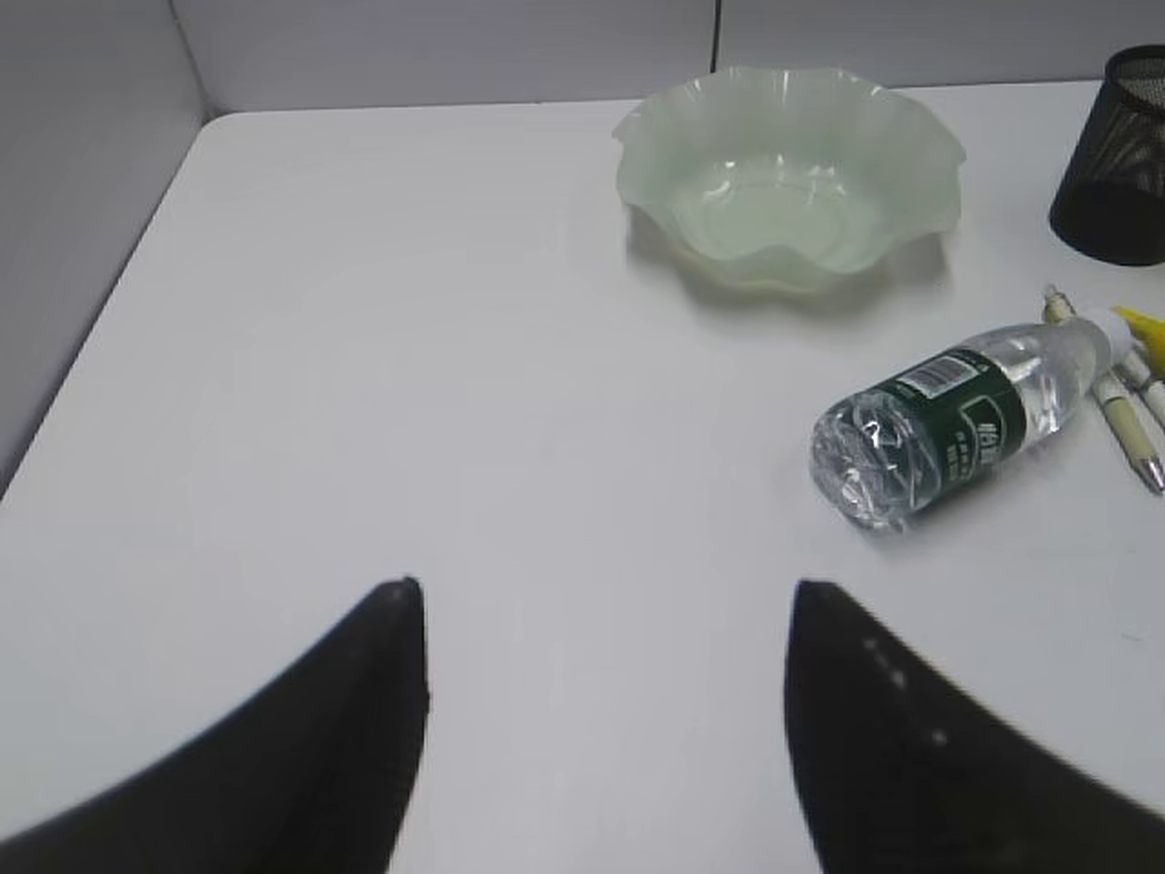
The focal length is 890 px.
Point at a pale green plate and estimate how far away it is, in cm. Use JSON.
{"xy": [783, 177], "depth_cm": 62.0}
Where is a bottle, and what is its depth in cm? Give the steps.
Pixel: (903, 441)
Edges: (940, 353), (1003, 457)
Span in the image = √((1003 − 940)² + (457 − 353)²) = 122 px
Physical span ≈ 5.5 cm
Distance from the camera = focal length × physical span / span in the image = 890 × 5.5 / 122 = 40.1 cm
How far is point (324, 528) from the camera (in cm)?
43.1
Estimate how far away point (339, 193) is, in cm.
62.7
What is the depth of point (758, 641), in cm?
38.5
